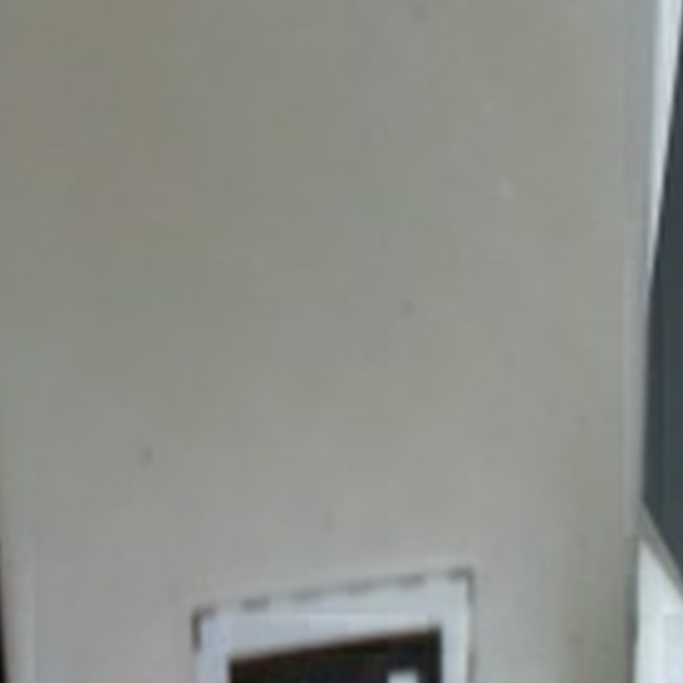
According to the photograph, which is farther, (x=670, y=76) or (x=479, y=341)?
(x=670, y=76)

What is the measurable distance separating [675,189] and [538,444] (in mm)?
200

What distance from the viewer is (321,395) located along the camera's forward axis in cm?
7.1

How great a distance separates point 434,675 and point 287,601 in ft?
0.05

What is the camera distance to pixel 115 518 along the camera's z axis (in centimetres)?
6.9

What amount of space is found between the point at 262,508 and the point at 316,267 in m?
0.01

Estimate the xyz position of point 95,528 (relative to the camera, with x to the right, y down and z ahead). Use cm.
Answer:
(-2.2, 1.0, 6.9)

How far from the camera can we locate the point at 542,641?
76 millimetres

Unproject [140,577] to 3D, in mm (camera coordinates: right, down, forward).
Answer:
(-18, 12, 70)

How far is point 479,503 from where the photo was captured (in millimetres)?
74

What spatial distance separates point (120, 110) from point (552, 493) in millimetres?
44

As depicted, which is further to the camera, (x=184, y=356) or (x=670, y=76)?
(x=670, y=76)

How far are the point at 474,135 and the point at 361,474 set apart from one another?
0.065 feet

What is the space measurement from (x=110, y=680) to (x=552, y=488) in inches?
1.68

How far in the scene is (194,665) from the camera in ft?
0.23

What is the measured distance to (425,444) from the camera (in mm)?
73

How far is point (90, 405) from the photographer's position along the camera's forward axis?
0.07m

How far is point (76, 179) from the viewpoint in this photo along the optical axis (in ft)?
0.22

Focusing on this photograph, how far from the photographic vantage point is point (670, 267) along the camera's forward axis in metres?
0.26

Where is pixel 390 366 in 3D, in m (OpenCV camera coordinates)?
(0.004, 0.001, 0.071)
